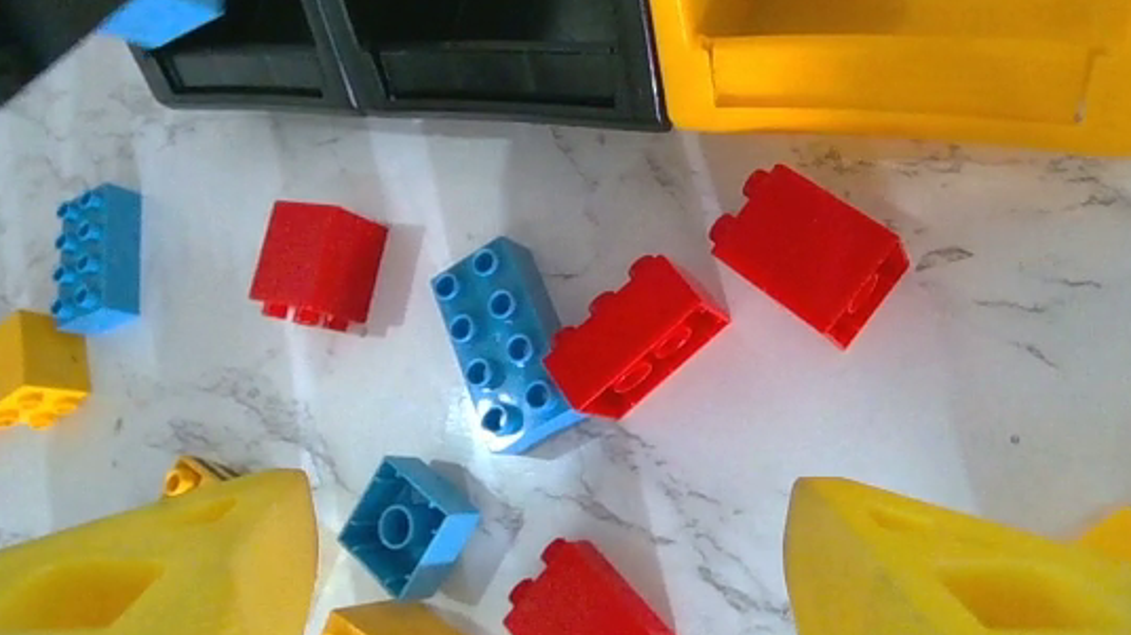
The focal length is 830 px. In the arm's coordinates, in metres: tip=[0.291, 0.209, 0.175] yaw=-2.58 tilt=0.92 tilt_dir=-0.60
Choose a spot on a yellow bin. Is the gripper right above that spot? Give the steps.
Yellow bin: pixel (885, 87)
Going straight down, the gripper lands at: (821, 528)
Offset right in the picture ≈ 0.036 m
Offset up in the picture ≈ 0.107 m
Picture right, in the arm's axes = (cos(yaw), sin(yaw)) = (cos(-2.58), sin(-2.58)) = (-0.846, -0.533)
Picture up, in the arm's axes = (-sin(yaw), cos(yaw)) = (0.533, -0.846)
Move = offset right × picture right + offset up × picture up = 0.036 × (-0.846, -0.533) + 0.107 × (0.533, -0.846) = (0.027, -0.110) m
Goal = tip + move = (0.291, 0.209) + (0.027, -0.110) = (0.318, 0.099) m
Length of the move = √(0.027² + (-0.110)²) = 0.113 m
Lined up (within 0.02 m)? 0.113 ≥ 0.02, so no
